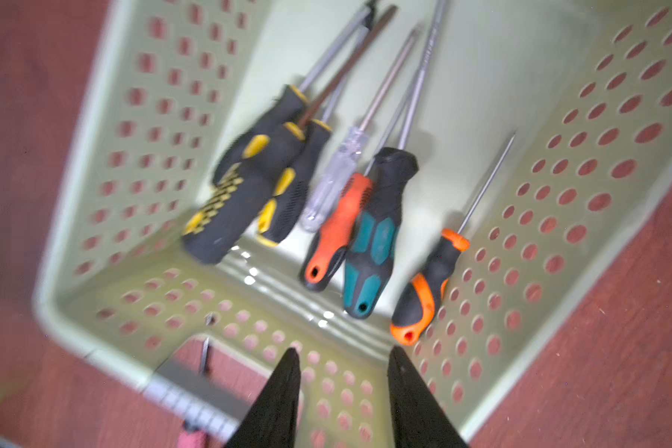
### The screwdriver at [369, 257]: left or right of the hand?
right

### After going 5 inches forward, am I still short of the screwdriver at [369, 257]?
no

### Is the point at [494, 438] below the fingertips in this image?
yes

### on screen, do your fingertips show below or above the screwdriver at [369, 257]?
below

